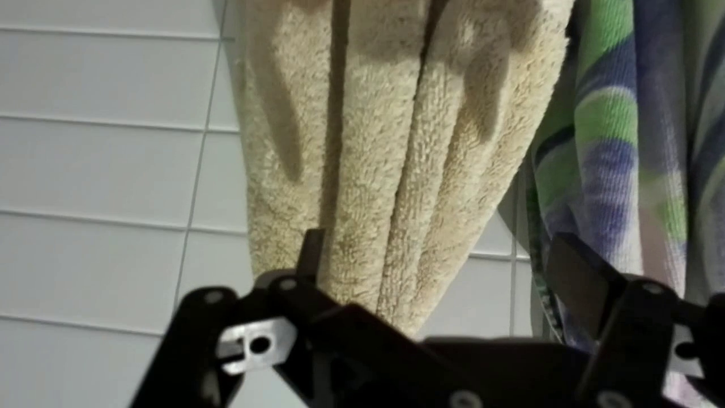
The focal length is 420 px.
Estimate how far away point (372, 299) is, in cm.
18.2
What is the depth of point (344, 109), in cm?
17.9
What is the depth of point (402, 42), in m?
0.171
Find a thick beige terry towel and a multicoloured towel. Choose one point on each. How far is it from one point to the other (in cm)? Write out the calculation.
Thick beige terry towel: at (423, 146), depth ≈ 18.6 cm
Multicoloured towel: at (620, 190), depth ≈ 18.1 cm
Gap across the image ≈ 8.7 cm
Depth gap = 18.6 - 18.1 = 0.5 cm
Total distance = sqrt(gap across the image^2 + depth gap^2) = sqrt(8.7^2 + 0.5^2) = 8.7 cm
